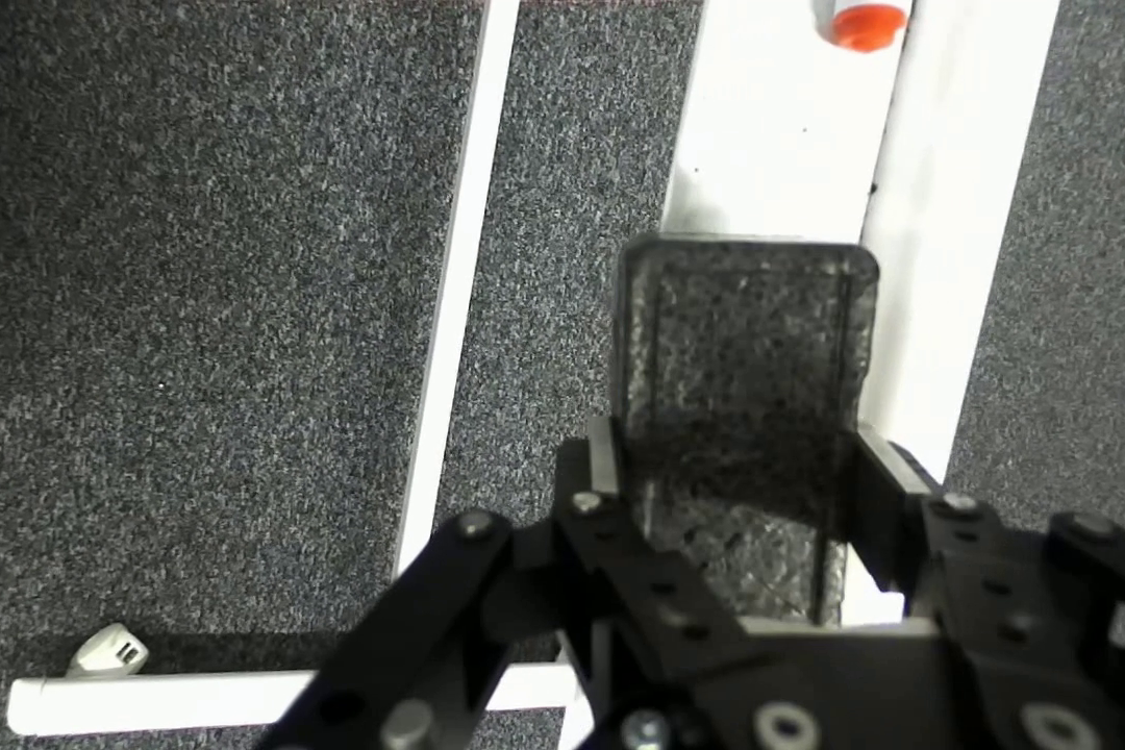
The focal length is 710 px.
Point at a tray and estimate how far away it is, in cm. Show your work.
Pixel: (750, 361)
Edges: (612, 411), (844, 435)
Apparent span = √((844 − 612)² + (435 − 411)²) = 233 px
Physical span ≈ 5.1 cm
Distance from the camera = focal length × physical span ÷ apparent span = 710 × 5.1 ÷ 233 = 15.5 cm
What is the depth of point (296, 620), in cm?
92.7
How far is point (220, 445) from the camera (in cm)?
86.1
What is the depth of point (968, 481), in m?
1.357
